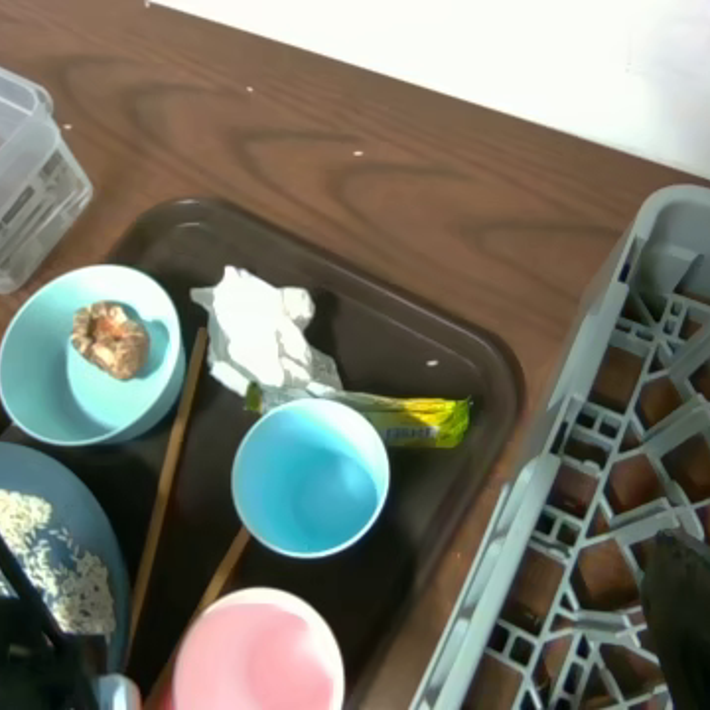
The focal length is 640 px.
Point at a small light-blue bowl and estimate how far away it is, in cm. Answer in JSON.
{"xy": [70, 403], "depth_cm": 42.4}
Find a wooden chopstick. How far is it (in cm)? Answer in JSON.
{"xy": [200, 338], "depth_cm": 44.0}
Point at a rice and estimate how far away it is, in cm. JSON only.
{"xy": [73, 584], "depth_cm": 38.5}
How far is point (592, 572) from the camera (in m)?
0.348
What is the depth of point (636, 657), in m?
0.326
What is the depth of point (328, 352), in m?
0.426
